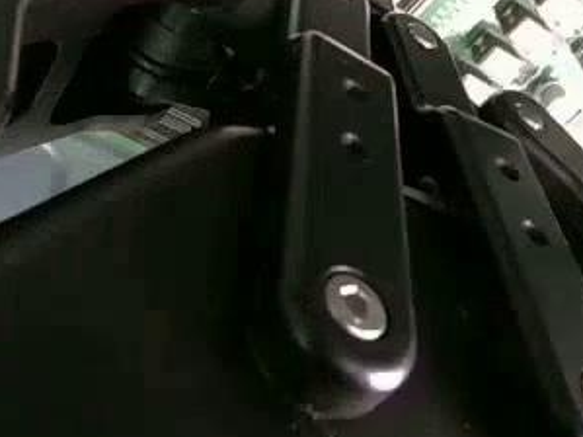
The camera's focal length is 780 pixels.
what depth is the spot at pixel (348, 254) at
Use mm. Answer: It's 77 mm away.
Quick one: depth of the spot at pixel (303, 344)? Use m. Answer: Somewhere near 0.067 m.
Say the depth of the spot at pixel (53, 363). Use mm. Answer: I'd estimate 62 mm.
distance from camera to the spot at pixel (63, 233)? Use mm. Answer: Maybe 71 mm.
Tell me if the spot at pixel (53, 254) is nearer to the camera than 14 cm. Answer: yes
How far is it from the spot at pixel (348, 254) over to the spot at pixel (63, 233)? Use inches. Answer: Close to 1.1 in.
